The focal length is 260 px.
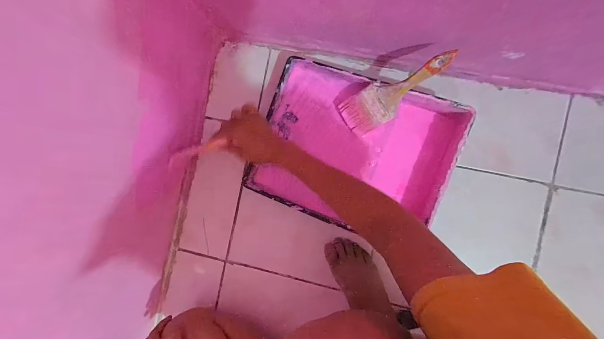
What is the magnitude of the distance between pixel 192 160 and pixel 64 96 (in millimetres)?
246

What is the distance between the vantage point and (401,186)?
51.2 centimetres

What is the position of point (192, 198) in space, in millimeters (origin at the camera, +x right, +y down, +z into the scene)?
(-243, 65, 580)

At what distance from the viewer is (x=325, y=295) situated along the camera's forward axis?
0.526 m

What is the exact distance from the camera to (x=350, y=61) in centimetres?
54.8

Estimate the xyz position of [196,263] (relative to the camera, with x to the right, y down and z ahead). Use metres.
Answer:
(-0.234, 0.209, 0.578)

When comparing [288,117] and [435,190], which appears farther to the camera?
[288,117]

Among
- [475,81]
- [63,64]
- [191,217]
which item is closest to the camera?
[63,64]

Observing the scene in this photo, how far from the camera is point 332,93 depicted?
0.515 m

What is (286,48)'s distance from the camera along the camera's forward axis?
22.05 inches

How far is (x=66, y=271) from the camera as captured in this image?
0.423m

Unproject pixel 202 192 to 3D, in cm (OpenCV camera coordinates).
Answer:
(-21.8, 5.0, 57.6)

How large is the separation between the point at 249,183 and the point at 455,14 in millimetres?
498

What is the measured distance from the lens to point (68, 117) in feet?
1.185

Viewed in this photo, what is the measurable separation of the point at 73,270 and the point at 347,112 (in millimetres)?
545

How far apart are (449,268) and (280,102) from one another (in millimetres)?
401

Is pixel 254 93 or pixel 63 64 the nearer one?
pixel 63 64

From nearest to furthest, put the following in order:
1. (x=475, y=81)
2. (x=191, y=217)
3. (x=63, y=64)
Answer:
1. (x=63, y=64)
2. (x=475, y=81)
3. (x=191, y=217)

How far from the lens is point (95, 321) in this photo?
472mm

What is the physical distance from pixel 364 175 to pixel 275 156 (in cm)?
18.1

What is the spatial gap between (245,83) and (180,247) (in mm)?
389

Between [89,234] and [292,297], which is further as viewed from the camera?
[292,297]

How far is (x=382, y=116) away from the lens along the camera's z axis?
1.573ft
